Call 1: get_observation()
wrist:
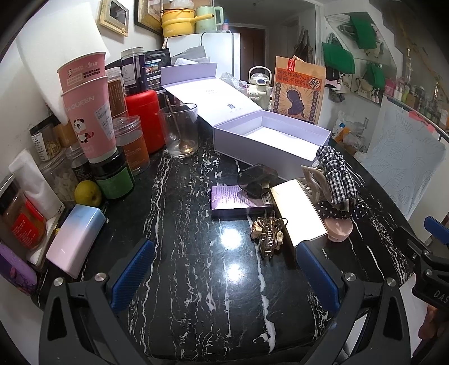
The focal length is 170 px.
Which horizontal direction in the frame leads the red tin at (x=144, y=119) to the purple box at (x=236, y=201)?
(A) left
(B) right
(B) right
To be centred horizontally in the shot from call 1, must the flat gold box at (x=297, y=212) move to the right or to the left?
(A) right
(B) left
(B) left
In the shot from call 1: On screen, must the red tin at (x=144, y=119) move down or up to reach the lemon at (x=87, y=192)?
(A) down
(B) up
(A) down
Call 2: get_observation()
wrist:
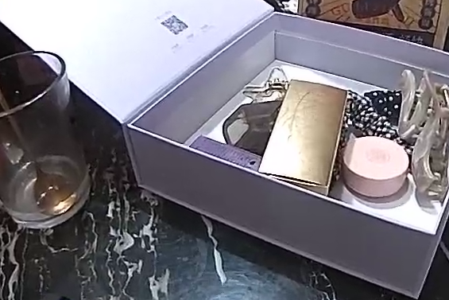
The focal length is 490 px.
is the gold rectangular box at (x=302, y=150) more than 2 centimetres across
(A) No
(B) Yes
(B) Yes
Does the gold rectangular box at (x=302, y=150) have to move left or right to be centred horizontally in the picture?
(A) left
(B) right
(A) left
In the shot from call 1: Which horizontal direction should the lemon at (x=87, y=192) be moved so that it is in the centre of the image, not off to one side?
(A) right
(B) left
(A) right
